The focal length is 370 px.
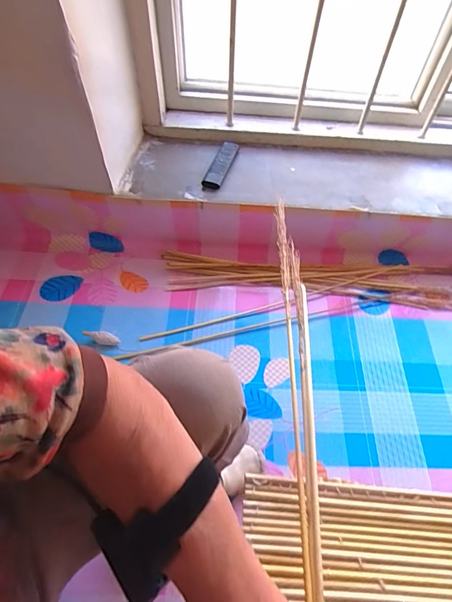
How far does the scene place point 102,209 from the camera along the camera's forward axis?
0.880 meters

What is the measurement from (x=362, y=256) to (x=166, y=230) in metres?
0.494

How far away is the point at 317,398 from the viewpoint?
748 mm

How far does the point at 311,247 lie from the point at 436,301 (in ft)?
1.054

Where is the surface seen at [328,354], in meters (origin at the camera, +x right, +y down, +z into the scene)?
(0.225, 0.113, 0.794)

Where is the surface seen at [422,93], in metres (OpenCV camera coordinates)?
(0.484, -0.510, 0.866)

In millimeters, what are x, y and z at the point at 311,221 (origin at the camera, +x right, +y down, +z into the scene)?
(202, -187, 849)

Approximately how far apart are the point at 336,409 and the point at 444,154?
70.6 centimetres

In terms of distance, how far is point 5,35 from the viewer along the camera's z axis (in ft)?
2.057

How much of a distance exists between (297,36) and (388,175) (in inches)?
15.26

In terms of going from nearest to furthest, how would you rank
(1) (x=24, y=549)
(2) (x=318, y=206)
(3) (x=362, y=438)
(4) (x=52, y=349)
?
(4) (x=52, y=349) < (1) (x=24, y=549) < (3) (x=362, y=438) < (2) (x=318, y=206)

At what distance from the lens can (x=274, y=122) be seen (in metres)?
0.949

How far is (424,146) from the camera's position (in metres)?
0.905

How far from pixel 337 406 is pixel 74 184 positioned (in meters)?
0.733

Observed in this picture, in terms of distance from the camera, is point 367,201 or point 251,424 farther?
point 367,201

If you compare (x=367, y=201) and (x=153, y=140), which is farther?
(x=153, y=140)

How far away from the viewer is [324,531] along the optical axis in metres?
0.395

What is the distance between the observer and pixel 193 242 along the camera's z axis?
0.933 metres

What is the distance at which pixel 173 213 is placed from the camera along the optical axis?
2.843 ft

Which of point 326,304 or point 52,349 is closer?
point 52,349

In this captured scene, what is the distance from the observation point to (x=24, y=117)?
759mm

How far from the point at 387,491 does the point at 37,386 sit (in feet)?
1.259

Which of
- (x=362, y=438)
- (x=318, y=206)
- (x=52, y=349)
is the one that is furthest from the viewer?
(x=318, y=206)
